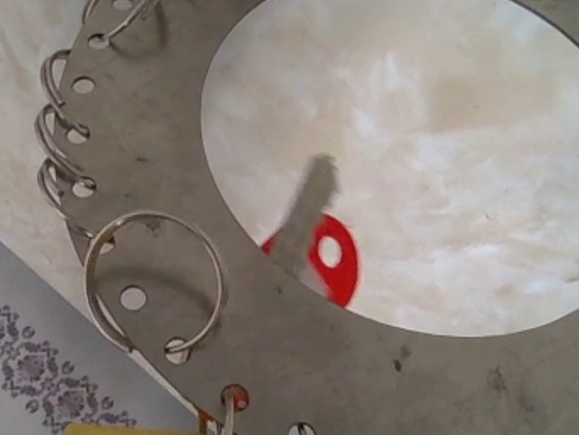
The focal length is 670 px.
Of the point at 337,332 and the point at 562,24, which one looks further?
the point at 562,24

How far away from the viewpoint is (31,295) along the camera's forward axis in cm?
73.2

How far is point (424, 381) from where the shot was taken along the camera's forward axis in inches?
4.40

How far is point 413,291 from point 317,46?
5.14 inches

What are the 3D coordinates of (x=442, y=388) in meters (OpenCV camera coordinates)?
(0.025, 0.028, 0.112)

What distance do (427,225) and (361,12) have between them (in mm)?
96

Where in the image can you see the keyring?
(469, 385)

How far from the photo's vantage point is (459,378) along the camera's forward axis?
0.11 m

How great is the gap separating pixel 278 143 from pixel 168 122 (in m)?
0.17

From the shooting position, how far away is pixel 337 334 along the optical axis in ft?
0.38

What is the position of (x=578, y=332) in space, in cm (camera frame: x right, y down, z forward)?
(5.2, 2.1, 12.6)

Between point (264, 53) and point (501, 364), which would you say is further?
point (264, 53)

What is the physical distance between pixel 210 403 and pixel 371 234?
0.21 m

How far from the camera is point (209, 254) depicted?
0.12m

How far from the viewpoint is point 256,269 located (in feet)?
0.39

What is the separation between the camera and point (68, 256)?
0.58 metres

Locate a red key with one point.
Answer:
(325,261)

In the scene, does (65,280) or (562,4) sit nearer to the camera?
(562,4)

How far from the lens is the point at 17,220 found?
59.8 cm
